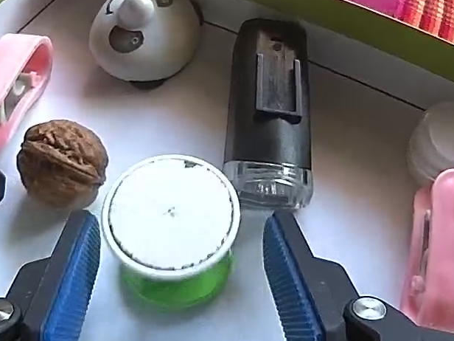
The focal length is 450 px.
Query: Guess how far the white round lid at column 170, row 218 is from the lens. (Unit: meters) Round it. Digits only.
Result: 0.11
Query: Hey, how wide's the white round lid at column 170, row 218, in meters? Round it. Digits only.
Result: 0.03
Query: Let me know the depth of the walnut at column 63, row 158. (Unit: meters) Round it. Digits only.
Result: 0.13
